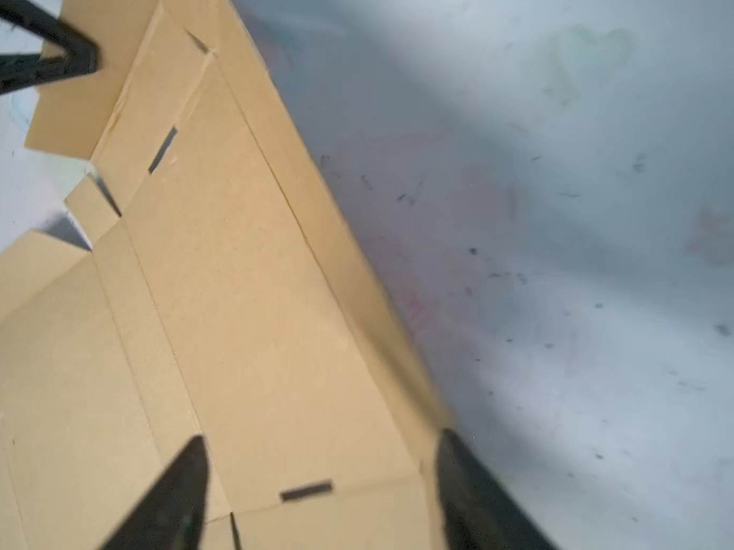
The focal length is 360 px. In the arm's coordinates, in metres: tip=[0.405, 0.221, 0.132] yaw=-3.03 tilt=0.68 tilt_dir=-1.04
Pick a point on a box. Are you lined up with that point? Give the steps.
Box: at (211, 272)
Going straight down, the gripper lands at: (368, 383)
Offset right in the picture ≈ -0.095 m
Offset up in the picture ≈ 0.053 m
Picture right, in the arm's axes = (cos(yaw), sin(yaw)) = (cos(-3.03), sin(-3.03)) = (-0.994, -0.111)
Picture up, in the arm's axes = (-sin(yaw), cos(yaw)) = (0.111, -0.994)
Move = offset right · picture right + offset up · picture up = -0.095 · (-0.994, -0.111) + 0.053 · (0.111, -0.994) = (0.100, -0.042) m
New position = tip + move = (0.405, 0.221) + (0.100, -0.042) = (0.505, 0.179) m
Distance to move = √(0.100² + (-0.042)²) = 0.108 m
Lined up (within 0.02 m)? 0.108 ≥ 0.02, so no
